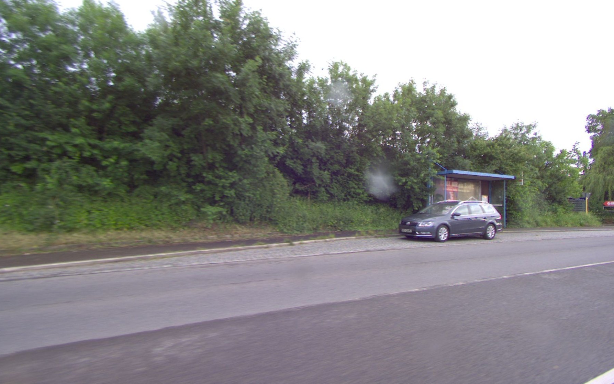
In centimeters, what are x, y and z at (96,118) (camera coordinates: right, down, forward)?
(-746, -251, 1208)

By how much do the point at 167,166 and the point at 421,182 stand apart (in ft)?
40.5

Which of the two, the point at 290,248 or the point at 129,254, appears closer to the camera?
the point at 129,254

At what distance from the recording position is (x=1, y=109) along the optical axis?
9358 millimetres

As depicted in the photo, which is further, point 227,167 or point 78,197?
point 227,167

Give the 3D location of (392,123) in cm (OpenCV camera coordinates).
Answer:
(427, -329, 1689)

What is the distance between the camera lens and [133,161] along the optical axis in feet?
38.6

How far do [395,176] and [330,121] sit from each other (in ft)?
14.9

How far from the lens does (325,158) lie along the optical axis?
16476 mm

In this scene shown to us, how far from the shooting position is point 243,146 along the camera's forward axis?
12859 millimetres

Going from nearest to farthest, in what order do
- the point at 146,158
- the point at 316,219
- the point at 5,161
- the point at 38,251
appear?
the point at 38,251 → the point at 5,161 → the point at 146,158 → the point at 316,219

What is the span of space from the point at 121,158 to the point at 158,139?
1258 mm

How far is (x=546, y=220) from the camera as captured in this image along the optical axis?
845 inches

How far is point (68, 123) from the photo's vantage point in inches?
406

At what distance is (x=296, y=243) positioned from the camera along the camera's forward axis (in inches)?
403

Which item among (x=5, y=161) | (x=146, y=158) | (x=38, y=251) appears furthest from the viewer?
(x=146, y=158)

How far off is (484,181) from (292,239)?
14233 millimetres

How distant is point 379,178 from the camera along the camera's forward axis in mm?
17717

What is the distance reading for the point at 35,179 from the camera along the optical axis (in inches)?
369

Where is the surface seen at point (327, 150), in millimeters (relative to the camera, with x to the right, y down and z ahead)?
(1012, -1885, 16192)

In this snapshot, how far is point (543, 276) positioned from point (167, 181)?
37.0ft

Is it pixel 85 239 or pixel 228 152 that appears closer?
pixel 85 239

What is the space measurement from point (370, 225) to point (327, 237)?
2.54m
